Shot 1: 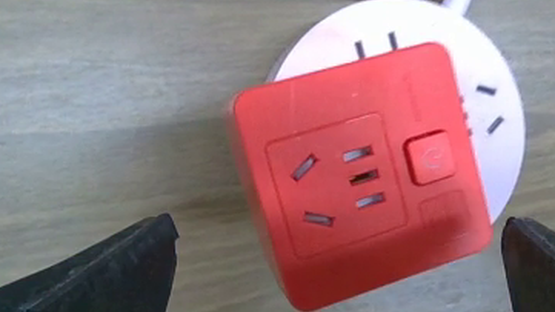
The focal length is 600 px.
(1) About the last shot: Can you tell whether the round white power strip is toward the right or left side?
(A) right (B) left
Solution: (A)
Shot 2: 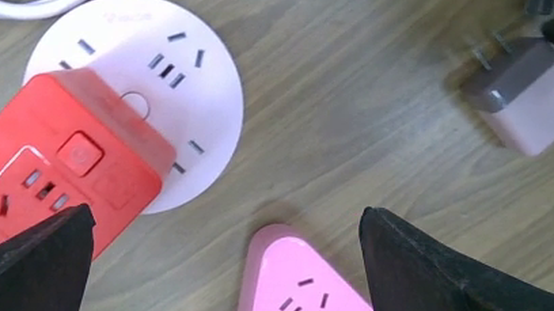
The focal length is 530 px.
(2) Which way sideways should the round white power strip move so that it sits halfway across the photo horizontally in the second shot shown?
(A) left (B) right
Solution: (B)
